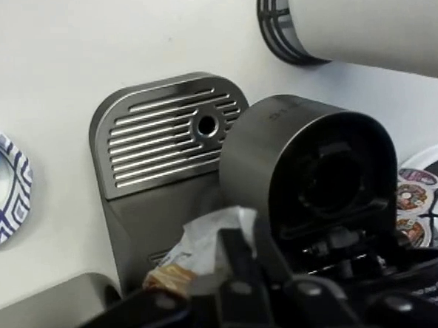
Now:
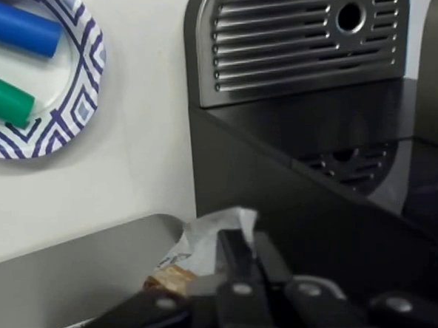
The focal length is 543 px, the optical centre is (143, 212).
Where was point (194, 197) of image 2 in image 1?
[114, 259]
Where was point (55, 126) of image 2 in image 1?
[1, 224]
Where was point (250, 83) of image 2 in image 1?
[141, 178]
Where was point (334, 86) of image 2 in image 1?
[202, 173]
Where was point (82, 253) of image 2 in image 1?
[31, 310]
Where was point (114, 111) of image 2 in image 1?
[43, 207]
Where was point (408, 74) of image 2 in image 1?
hidden
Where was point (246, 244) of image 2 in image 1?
on the gripper
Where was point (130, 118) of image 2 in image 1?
[57, 208]
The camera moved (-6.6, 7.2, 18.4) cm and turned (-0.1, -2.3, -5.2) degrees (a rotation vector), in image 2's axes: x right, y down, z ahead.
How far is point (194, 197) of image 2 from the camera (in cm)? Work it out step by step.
Match in image 1: (114, 259)
Lens distortion: small
With the camera's turn undone = (114, 259) rotated by (0.1, 2.3, 5.2) degrees = (132, 256)
Shift in x = 132 - 194 = -62 px
Pixels from centre = 132 - 143 = -11 px
Depth = (focal length * move right - pixels from centre * move ahead) / shift = (543 * (-6.6) - (-11) * 18.4) / (-62) = (-3583.8 - (-202.4)) / (-62) = -3381.4 / (-62) = 54.5 cm
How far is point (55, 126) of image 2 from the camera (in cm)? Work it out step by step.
Match in image 1: (1, 224)
Lens distortion: small
With the camera's turn undone = (1, 224) rotated by (0.1, 2.3, 5.2) degrees = (24, 211)
Shift in y = 211 - 126 = 85 px
Pixels from centre = 211 - 212 = -1 px
Depth = (focal length * move down - pixels from centre * move ahead) / shift = (543 * 7.2 - (-1) * 18.4) / 85 = (3909.6 - (-18.4)) / 85 = 3928 / 85 = 46.2 cm
